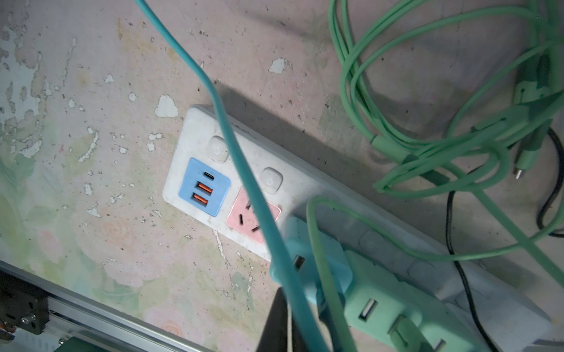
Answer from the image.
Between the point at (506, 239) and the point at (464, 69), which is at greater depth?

the point at (506, 239)

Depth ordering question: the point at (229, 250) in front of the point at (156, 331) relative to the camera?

yes

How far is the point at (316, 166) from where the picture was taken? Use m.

0.165m

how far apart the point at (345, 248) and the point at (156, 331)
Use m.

0.266m

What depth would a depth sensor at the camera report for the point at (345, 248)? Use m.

0.143m

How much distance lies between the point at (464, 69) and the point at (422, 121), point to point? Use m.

0.038m

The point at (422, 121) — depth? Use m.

0.146m

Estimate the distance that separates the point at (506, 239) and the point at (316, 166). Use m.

0.162m

